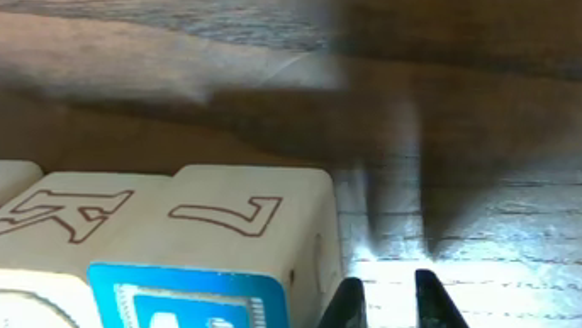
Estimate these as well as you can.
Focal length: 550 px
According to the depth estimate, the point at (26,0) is 103 mm from the camera.
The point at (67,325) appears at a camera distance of 93 mm.
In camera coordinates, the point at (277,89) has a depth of 96 mm.
